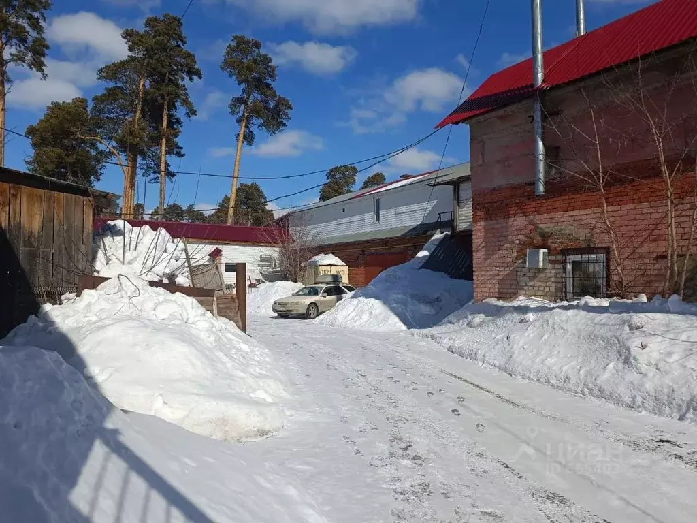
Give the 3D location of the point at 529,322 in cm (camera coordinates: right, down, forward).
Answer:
(374, 126, 1044)

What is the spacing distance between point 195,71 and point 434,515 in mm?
32408

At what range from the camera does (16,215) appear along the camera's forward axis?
28.3 feet

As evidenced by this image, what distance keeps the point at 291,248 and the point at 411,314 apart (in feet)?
54.0

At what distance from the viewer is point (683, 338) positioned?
7344 millimetres

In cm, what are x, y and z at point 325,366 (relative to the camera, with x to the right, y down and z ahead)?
(-46, 207, 997)

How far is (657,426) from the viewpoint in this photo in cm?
607

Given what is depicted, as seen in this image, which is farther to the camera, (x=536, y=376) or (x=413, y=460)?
(x=536, y=376)

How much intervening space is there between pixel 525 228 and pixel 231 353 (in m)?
8.63

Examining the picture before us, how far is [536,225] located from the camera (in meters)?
13.2

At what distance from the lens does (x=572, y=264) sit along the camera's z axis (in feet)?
40.8

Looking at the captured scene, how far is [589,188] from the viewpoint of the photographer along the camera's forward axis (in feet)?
39.5

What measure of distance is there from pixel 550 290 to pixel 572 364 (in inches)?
189

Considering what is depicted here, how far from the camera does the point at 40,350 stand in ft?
14.5

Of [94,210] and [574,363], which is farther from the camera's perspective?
[94,210]

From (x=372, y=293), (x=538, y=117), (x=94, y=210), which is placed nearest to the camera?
(x=94, y=210)

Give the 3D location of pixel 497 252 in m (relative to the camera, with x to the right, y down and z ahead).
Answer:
(4.18, -0.24, 14.15)

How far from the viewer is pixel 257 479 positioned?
4.29m

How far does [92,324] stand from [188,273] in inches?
201

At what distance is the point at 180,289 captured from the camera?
10.4 meters

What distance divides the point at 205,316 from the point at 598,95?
33.2 feet

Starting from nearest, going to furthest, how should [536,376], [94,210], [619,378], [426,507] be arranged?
1. [426,507]
2. [619,378]
3. [536,376]
4. [94,210]

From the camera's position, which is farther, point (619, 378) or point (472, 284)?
point (472, 284)
